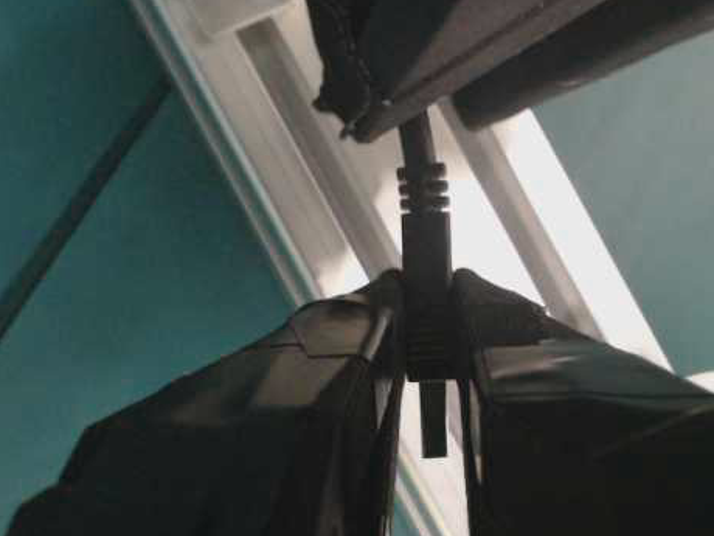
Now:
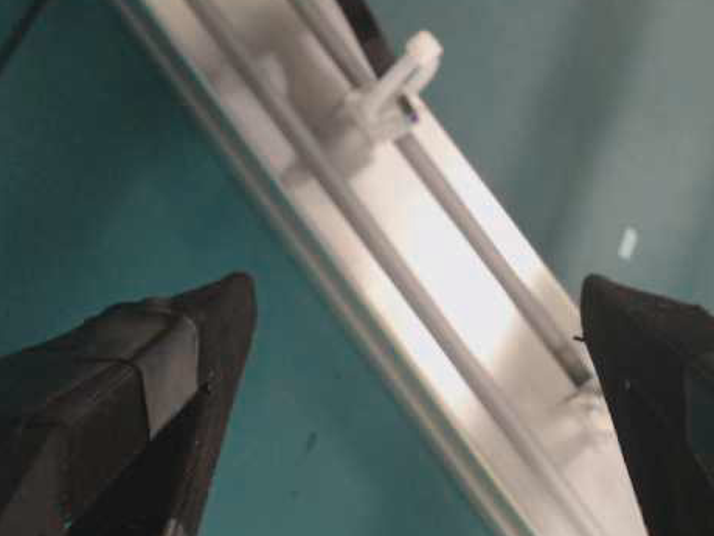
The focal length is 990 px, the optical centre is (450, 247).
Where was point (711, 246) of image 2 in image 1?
out of view
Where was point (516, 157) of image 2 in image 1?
out of view
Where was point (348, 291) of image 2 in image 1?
out of view
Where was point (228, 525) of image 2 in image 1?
out of view
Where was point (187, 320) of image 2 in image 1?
on the gripper
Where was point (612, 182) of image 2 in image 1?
out of view
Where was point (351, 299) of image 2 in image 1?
out of view
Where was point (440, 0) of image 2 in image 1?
out of view
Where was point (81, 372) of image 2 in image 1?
on the gripper
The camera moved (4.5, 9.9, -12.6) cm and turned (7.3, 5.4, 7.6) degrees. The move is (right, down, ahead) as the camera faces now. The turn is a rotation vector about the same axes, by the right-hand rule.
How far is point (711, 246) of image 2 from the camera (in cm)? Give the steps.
Same point in image 1: out of view, so can't triangulate
Depth ≈ 38.5 cm
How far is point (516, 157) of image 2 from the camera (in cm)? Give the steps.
Same point in image 1: out of view, so can't triangulate
Depth ≈ 36.7 cm
